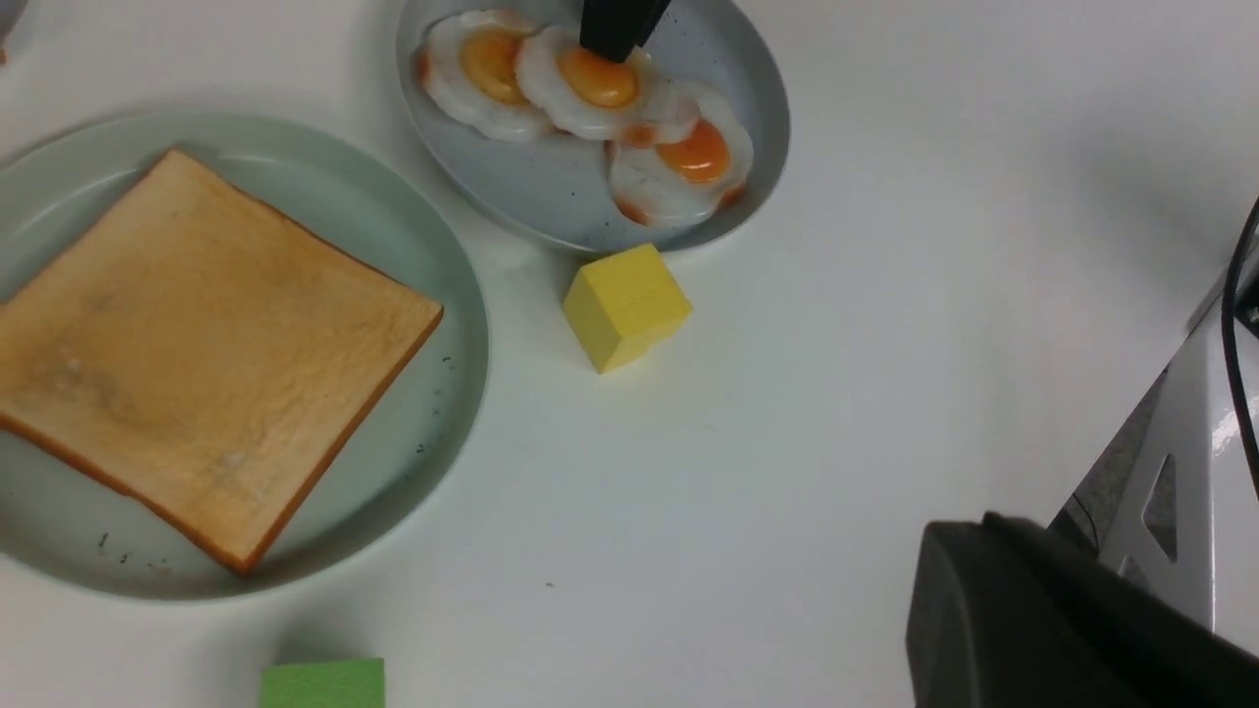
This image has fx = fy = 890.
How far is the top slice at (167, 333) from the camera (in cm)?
29.8
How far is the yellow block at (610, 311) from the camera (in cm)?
36.6
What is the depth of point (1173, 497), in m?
0.473
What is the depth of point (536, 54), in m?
0.400
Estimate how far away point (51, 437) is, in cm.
28.1
